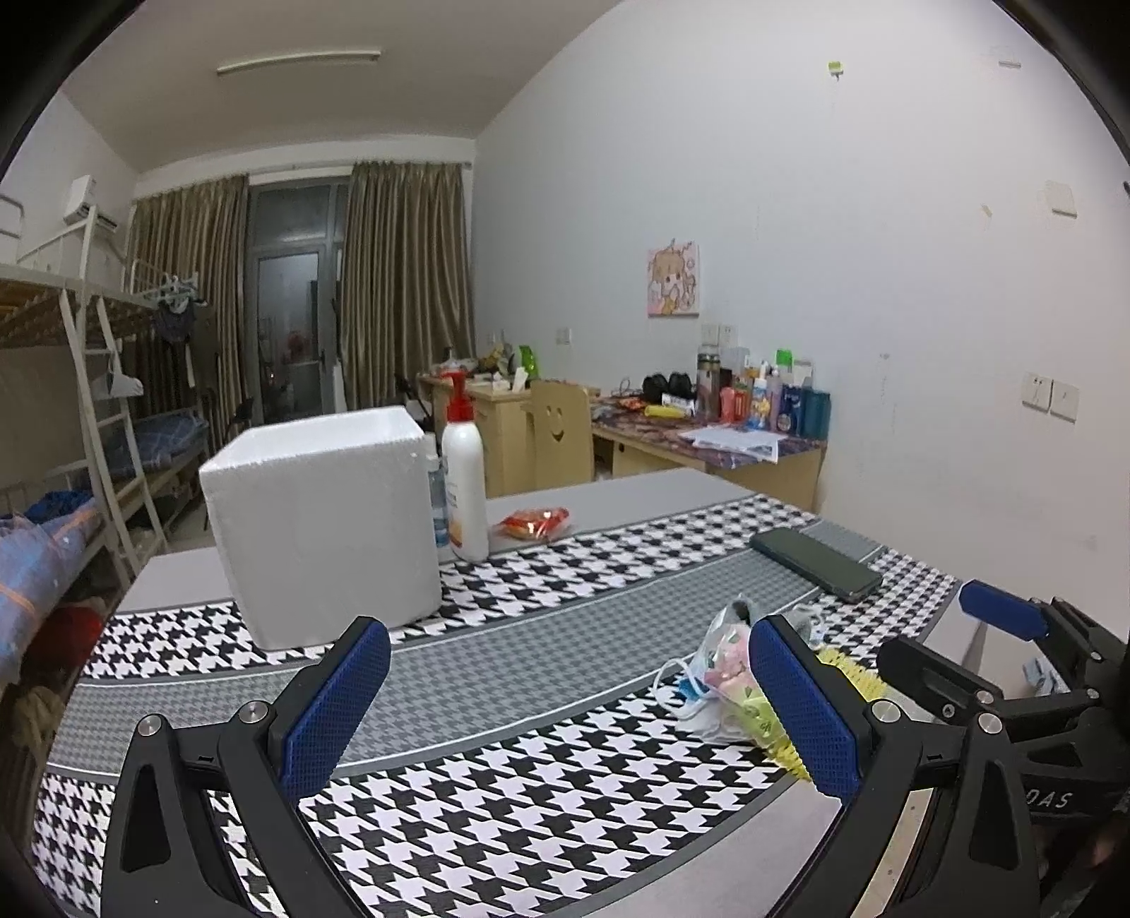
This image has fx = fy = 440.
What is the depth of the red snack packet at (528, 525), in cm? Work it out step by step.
Real size ≈ 8.1 cm
Edge pixels: (498, 527), (566, 523)
Apparent size = √((566 − 498)² + (527 − 523)²) = 68 px
Distance from the camera = focal length × real size / apparent size = 440 × 8.1 / 68 = 52.4 cm
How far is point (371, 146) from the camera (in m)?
2.694
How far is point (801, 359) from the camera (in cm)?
119.1
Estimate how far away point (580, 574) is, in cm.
43.9
